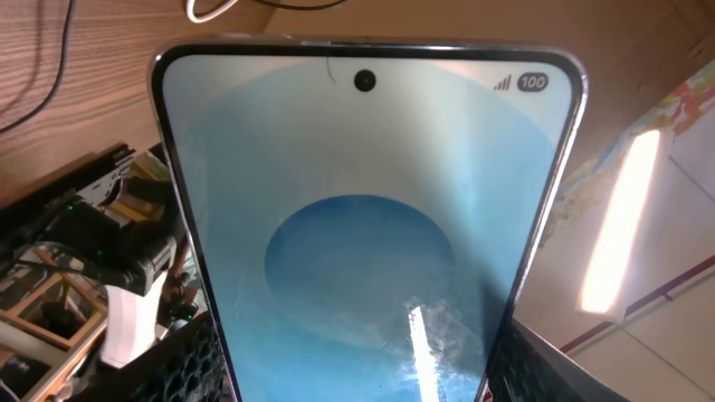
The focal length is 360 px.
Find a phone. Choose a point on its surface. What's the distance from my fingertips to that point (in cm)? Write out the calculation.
Where the fingertips would meet: pixel (354, 330), depth ≈ 9.5 cm
Phone: pixel (365, 155), depth ≈ 6.7 cm
Ahead = object depth - fingertip depth = 6.7 - 9.5 = -2.8 cm
Right of the fingertips ≈ 0.2 cm
Down from the fingertips ≈ -4.2 cm
Total distance = sqrt(ahead^2 + right^2 + down^2) = sqrt((-2.8)^2 + 0.2^2 + (-4.2)^2) = 5.1 cm
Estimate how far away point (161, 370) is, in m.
0.065
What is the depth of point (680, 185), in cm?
203.3
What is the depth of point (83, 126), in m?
0.417
